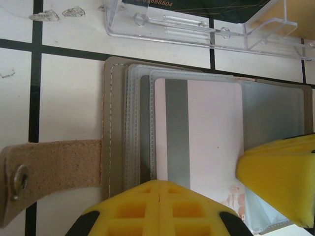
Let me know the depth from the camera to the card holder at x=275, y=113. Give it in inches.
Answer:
About 5.3 inches
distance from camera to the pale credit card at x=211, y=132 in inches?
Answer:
About 4.3 inches
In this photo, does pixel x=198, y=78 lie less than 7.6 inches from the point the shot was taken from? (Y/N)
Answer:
Y
